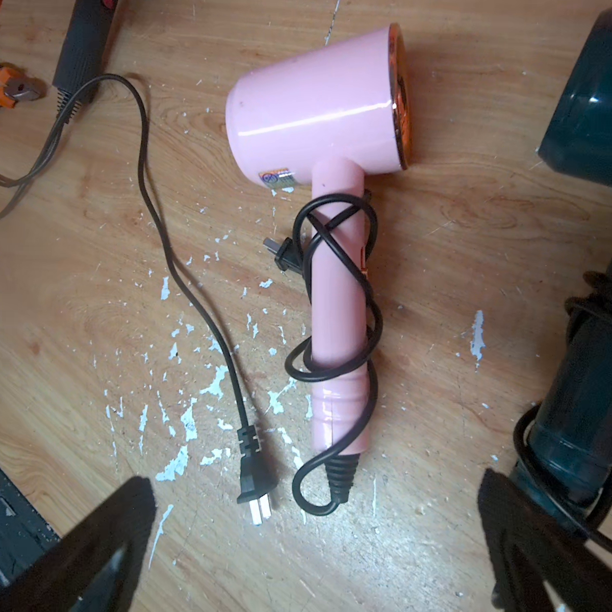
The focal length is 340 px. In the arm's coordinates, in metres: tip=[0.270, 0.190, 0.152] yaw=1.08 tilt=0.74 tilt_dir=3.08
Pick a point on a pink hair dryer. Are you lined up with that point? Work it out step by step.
Pink hair dryer: pixel (316, 111)
Going straight down, the gripper lands at: (395, 425)
Offset right in the picture ≈ -0.028 m
Offset up in the picture ≈ 0.170 m
Picture right, in the arm's axes = (cos(yaw), sin(yaw)) = (cos(1.08), sin(1.08)) = (0.471, 0.882)
Picture up, in the arm's axes = (-sin(yaw), cos(yaw)) = (-0.882, 0.471)
Move = offset right * picture right + offset up * picture up = -0.028 * (0.471, 0.882) + 0.170 * (-0.882, 0.471) = (-0.163, 0.055) m
New position = tip + move = (0.270, 0.190) + (-0.163, 0.055) = (0.107, 0.245) m
Distance to move = sqrt((-0.163)^2 + 0.055^2) = 0.172 m
Lined up (within 0.02 m)? 0.172 >= 0.02, so no
